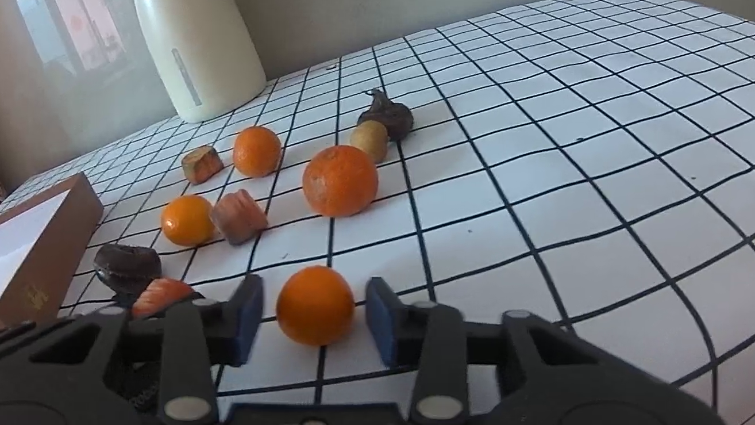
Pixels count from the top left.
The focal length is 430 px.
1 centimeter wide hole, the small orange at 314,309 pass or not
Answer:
no
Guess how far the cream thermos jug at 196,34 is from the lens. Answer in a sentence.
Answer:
In this image, the depth of the cream thermos jug at 196,34 is roughly 47.9 centimeters.
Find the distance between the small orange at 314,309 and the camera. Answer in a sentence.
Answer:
In camera coordinates, the small orange at 314,309 has a depth of 15.2 centimeters.
